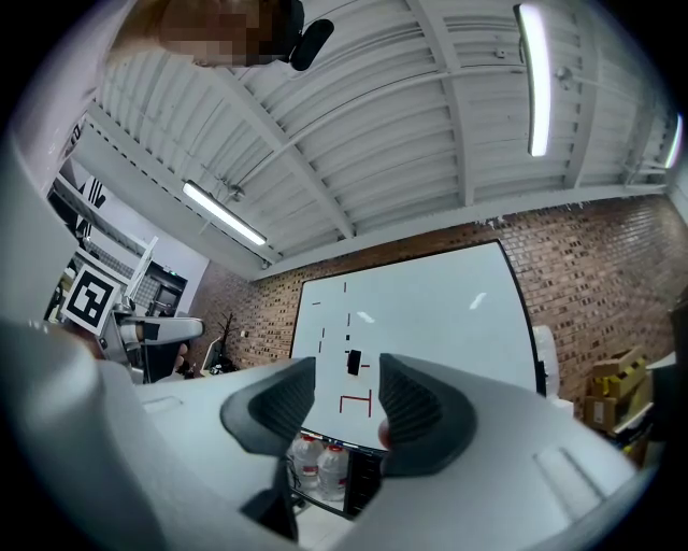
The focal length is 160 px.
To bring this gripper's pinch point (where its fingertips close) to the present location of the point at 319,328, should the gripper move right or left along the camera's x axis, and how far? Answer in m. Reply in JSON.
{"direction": "left", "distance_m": 0.138}

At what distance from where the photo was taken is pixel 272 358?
1.879 m

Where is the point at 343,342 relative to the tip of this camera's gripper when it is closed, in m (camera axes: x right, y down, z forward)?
(-0.003, 0.288, 0.673)

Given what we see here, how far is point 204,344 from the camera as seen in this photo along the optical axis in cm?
316.7

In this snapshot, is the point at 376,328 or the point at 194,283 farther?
the point at 194,283

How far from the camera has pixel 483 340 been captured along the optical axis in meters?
0.488

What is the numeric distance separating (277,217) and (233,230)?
885 millimetres

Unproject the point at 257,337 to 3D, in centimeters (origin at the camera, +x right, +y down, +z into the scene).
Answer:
(-134.4, 95.5, 221.8)

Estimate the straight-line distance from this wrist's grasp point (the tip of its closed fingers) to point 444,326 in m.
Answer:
0.657

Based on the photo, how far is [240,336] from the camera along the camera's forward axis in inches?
97.40

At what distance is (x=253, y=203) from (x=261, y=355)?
211.1 centimetres

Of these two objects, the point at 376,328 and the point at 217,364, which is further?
the point at 217,364

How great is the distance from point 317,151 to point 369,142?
51.3cm

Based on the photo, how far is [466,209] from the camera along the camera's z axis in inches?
60.31

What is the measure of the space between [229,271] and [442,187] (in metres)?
5.241

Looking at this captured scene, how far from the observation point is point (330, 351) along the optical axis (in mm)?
790

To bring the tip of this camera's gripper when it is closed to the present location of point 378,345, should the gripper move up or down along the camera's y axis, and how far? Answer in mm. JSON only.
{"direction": "down", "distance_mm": 267}

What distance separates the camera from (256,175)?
1.588 metres

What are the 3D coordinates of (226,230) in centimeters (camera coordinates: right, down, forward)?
(-200.6, -74.2, 233.0)

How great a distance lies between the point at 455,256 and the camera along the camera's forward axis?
2.276ft

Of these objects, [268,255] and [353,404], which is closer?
[353,404]

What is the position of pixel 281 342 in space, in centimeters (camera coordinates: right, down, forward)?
(-83.5, 88.1, 194.0)

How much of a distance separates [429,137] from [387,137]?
1.329ft

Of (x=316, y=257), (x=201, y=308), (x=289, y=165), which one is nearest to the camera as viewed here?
(x=289, y=165)

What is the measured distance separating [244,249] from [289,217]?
129.9 centimetres

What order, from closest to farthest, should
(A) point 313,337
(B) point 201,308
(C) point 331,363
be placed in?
(C) point 331,363 < (A) point 313,337 < (B) point 201,308

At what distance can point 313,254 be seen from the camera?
2.459m
